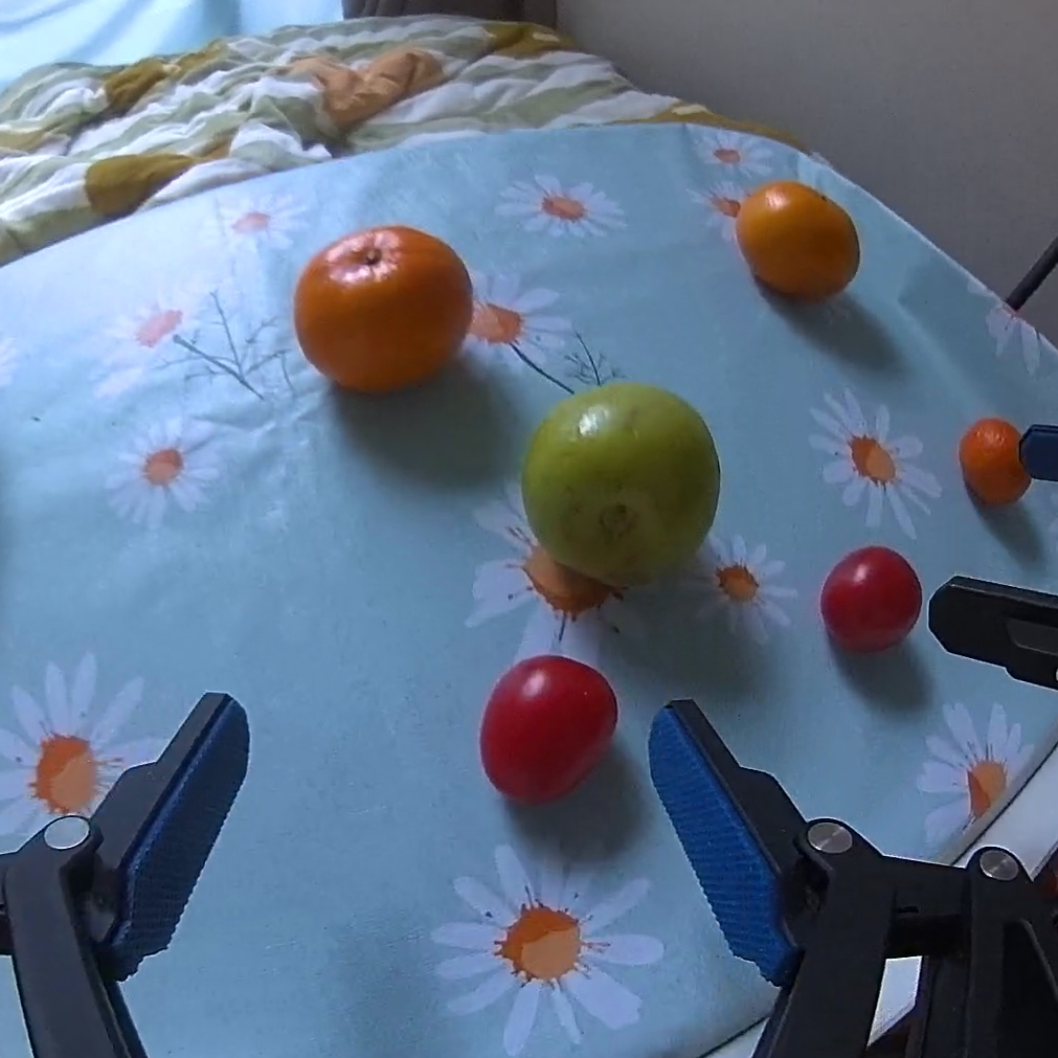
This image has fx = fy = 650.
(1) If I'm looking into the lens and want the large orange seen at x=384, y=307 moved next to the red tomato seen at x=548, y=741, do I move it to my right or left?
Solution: left
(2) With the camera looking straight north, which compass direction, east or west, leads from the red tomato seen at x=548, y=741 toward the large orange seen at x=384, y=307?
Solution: west
